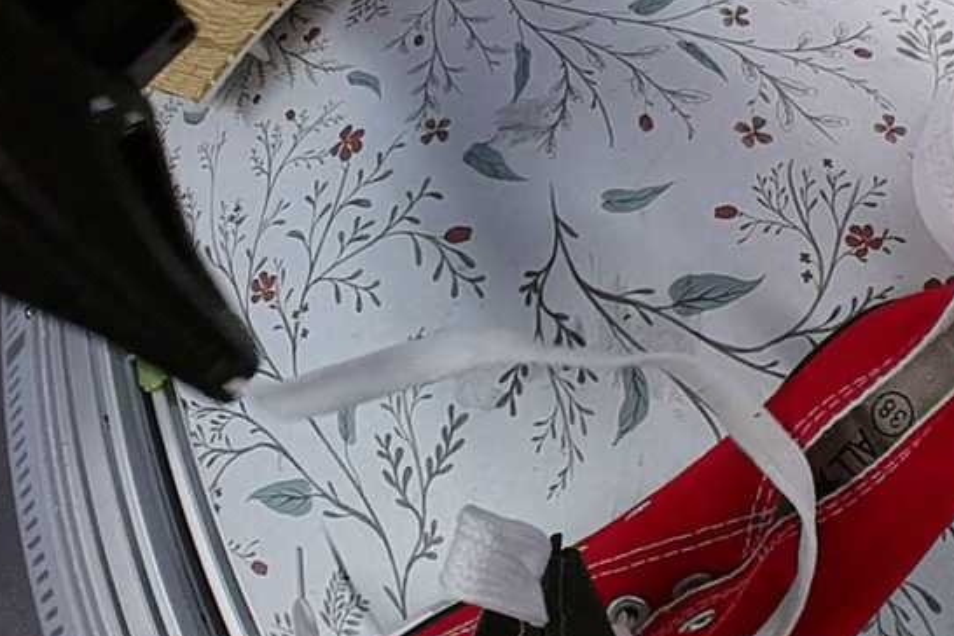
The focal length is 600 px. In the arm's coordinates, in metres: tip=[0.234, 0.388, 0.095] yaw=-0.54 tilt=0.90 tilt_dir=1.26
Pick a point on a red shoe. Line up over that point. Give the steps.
Red shoe: pixel (895, 409)
Where the gripper would land: (621, 546)
Offset right in the picture: about 0.085 m
Offset up in the picture: about 0.030 m
Picture right, in the arm's axes = (cos(yaw), sin(yaw)) = (cos(-0.54), sin(-0.54)) = (0.858, -0.514)
Picture up, in the arm's axes = (-sin(yaw), cos(yaw)) = (0.514, 0.858)
Move = offset right * picture right + offset up * picture up = 0.085 * (0.858, -0.514) + 0.030 * (0.514, 0.858) = (0.088, -0.018) m
New position = tip + move = (0.234, 0.388) + (0.088, -0.018) = (0.322, 0.370) m
Length of the move = sqrt(0.088^2 + (-0.018)^2) = 0.090 m
Lined up before moving (within 0.02 m)? 0.090 >= 0.02, so no
